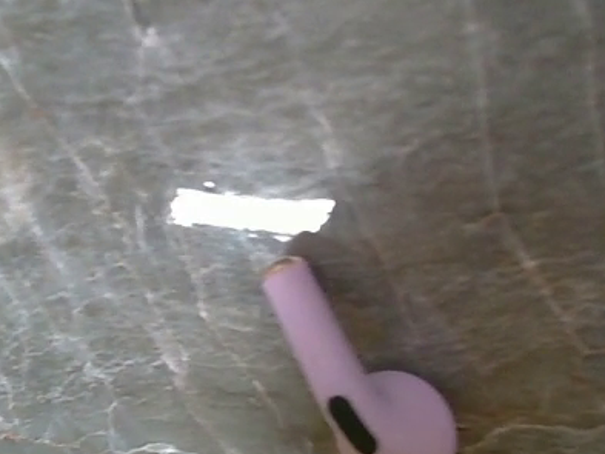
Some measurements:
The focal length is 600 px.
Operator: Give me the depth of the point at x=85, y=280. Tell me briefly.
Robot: Its depth is about 9.0 centimeters.
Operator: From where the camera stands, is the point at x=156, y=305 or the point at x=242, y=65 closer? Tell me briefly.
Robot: That's the point at x=242, y=65.
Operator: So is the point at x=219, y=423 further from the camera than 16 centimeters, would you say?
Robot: No
